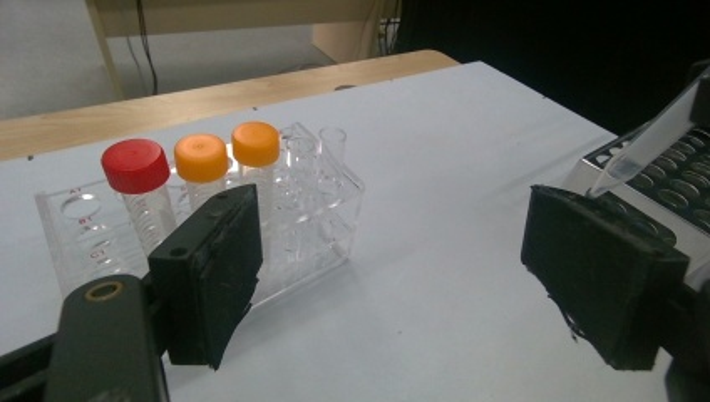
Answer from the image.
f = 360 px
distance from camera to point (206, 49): 205.9 cm
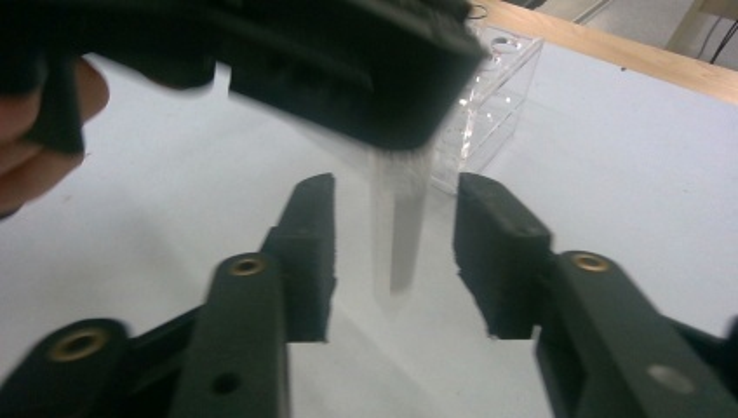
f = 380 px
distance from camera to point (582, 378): 6.3 cm
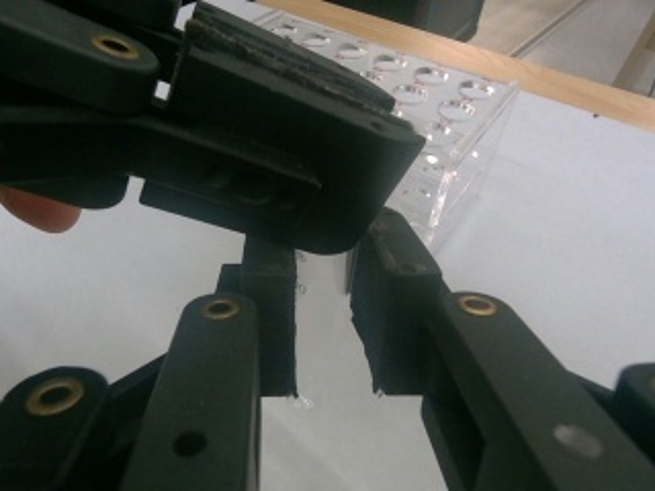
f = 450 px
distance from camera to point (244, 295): 7.8 cm
